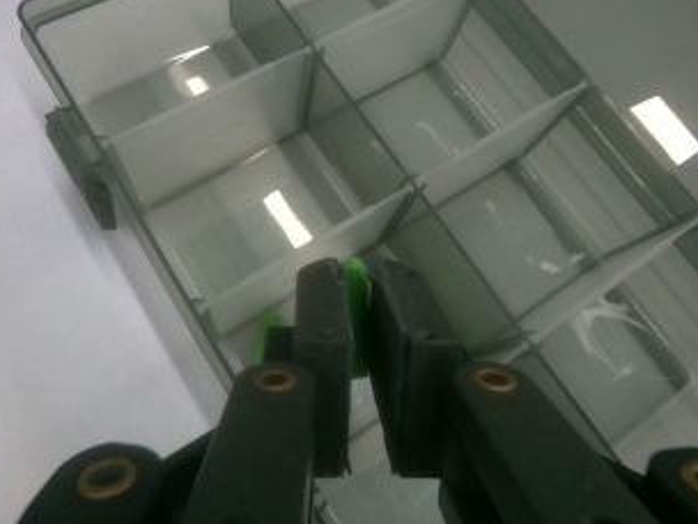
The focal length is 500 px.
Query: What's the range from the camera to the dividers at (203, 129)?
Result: 13.7 centimetres
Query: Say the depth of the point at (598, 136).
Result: 15.6 centimetres
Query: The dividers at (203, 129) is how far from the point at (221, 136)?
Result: 0.9 centimetres
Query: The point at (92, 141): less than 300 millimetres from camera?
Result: Yes
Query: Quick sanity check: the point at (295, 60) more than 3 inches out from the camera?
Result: Yes
